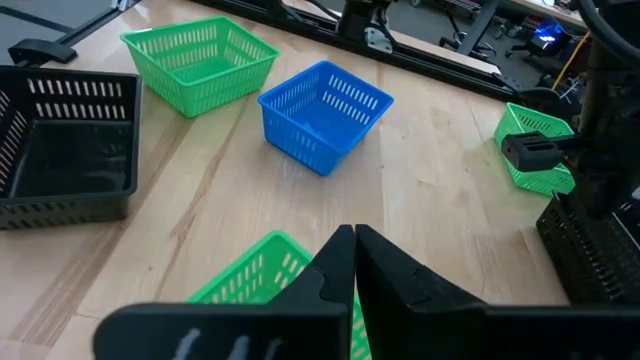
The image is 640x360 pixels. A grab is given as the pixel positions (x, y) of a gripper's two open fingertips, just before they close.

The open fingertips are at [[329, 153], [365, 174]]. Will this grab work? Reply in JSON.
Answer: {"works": false, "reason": "off_balance"}

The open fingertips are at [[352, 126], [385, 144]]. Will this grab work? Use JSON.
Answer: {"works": true}

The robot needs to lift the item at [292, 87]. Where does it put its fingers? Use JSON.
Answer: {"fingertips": [[350, 125], [384, 148]]}

